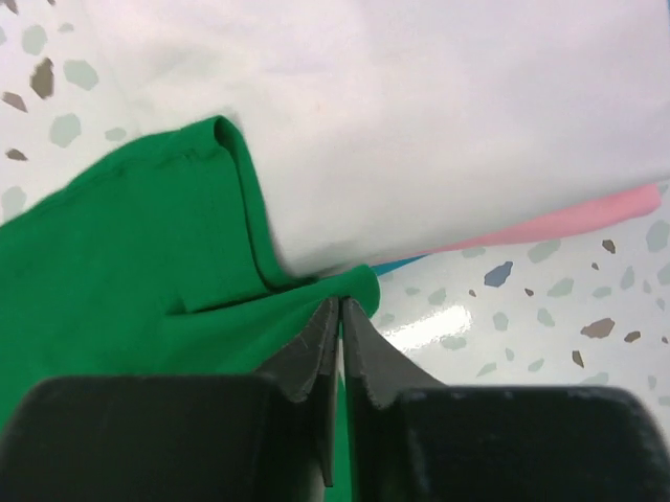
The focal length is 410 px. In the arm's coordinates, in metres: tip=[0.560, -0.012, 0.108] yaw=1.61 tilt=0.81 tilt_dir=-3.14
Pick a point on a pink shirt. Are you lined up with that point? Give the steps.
Pink shirt: pixel (586, 219)
Where the gripper would land if it went straight down: (336, 278)
Error right in the image ≈ 0.124 m
Error up in the image ≈ 0.033 m
Image right, in the arm's axes = (cos(yaw), sin(yaw)) = (cos(1.61), sin(1.61)) = (-0.039, 0.999)
Image up, in the arm's axes = (-sin(yaw), cos(yaw)) = (-0.999, -0.039)
Move = error right * image right + error up * image up = 0.124 * (-0.039, 0.999) + 0.033 * (-0.999, -0.039) = (-0.038, 0.123) m
Target = tip + move = (0.560, -0.012) + (-0.038, 0.123) = (0.522, 0.111) m
Length of the move = sqrt((-0.038)^2 + 0.123^2) = 0.129 m
Lined up (within 0.02 m)? 0.129 >= 0.02, so no
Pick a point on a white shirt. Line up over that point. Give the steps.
White shirt: pixel (440, 116)
Where the gripper would land if it went straight down: (336, 278)
Error right in the image ≈ 0.041 m
Error up in the image ≈ 0.073 m
Image right, in the arm's axes = (cos(yaw), sin(yaw)) = (cos(1.61), sin(1.61)) = (-0.039, 0.999)
Image up, in the arm's axes = (-sin(yaw), cos(yaw)) = (-0.999, -0.039)
Move = error right * image right + error up * image up = 0.041 * (-0.039, 0.999) + 0.073 * (-0.999, -0.039) = (-0.075, 0.038) m
Target = tip + move = (0.560, -0.012) + (-0.075, 0.038) = (0.485, 0.026) m
Length of the move = sqrt((-0.075)^2 + 0.038^2) = 0.084 m
Lined up already (within 0.02 m)? 0.084 >= 0.02, so no
